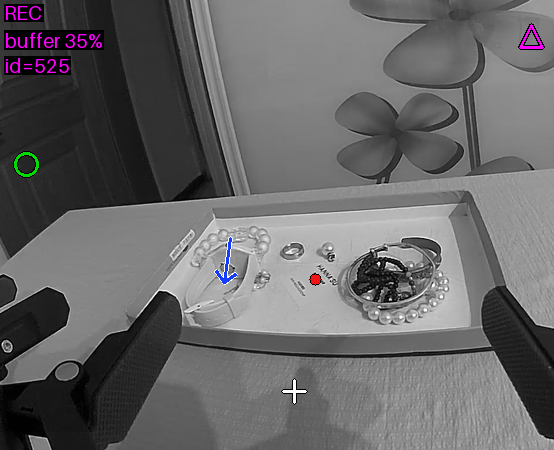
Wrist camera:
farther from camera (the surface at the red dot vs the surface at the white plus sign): the surface at the red dot
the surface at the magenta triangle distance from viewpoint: 53 cm
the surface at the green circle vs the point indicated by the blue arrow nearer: the point indicated by the blue arrow
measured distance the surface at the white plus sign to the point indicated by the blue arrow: 15 cm
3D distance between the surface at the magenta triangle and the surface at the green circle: 168 cm
